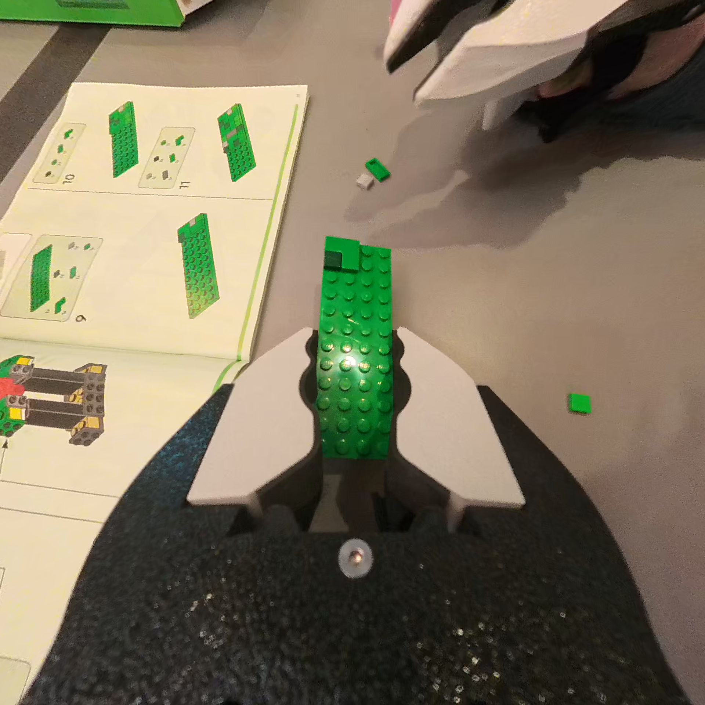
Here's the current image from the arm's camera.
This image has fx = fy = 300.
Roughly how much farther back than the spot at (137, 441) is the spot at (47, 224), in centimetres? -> 5.6 centimeters, approximately.
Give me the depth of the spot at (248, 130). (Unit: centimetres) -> I'd estimate 19.9 centimeters.
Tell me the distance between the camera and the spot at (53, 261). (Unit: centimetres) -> 17.3 centimeters or so.
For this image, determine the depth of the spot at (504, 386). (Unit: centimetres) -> Depth: 14.1 centimeters.
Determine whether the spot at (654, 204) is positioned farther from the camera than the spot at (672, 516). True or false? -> True.
